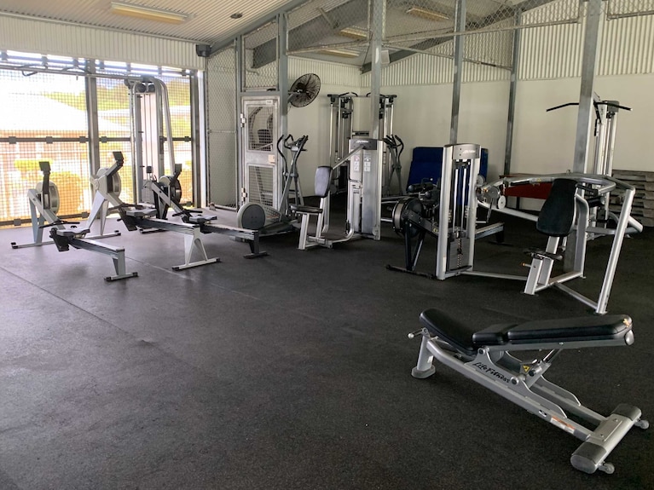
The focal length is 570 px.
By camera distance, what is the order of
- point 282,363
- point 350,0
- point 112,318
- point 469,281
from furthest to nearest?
1. point 350,0
2. point 469,281
3. point 112,318
4. point 282,363

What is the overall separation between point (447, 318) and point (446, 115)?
27.9 ft

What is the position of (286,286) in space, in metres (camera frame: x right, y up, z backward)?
(-0.37, -0.38, -5.16)

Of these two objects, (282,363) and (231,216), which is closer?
(282,363)

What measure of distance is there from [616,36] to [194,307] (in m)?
7.80

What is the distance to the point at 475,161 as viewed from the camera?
537cm

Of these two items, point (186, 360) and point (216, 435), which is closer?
point (216, 435)

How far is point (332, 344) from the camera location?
3761mm

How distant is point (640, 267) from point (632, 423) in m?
3.94

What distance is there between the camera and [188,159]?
9817 millimetres

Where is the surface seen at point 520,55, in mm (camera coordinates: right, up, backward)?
(3331, 3257, -9713)

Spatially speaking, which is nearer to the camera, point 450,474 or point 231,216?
point 450,474

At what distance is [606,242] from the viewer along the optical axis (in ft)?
24.5

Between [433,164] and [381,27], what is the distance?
3.99 m

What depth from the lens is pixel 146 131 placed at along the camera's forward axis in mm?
7685

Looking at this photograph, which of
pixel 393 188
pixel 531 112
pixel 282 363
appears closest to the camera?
pixel 282 363

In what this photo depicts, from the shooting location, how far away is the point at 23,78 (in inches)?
301

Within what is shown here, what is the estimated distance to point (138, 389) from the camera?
3.09 meters

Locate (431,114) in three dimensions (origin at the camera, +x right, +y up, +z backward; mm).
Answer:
(2061, 2563, -11110)

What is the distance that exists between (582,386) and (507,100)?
7.88m

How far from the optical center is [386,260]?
20.5 feet

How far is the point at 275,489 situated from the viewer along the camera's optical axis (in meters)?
2.23

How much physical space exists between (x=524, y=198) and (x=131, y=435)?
868 centimetres
